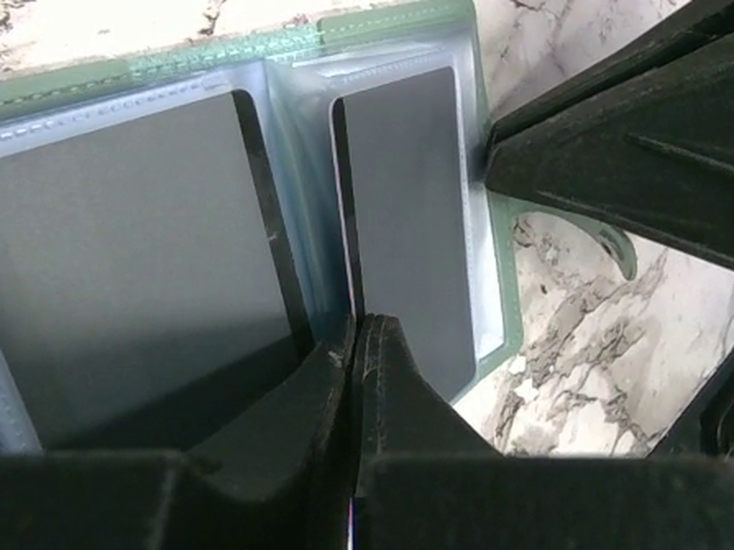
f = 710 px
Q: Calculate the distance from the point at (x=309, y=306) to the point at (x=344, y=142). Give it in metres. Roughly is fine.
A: 0.03 metres
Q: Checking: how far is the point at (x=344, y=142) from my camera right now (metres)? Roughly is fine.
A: 0.15 metres
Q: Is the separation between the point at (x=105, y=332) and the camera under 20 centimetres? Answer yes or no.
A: yes
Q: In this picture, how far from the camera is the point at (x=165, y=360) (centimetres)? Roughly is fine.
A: 12 centimetres
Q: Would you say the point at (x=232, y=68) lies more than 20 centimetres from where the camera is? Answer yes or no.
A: no
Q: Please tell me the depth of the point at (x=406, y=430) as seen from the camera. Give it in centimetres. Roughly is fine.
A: 9 centimetres
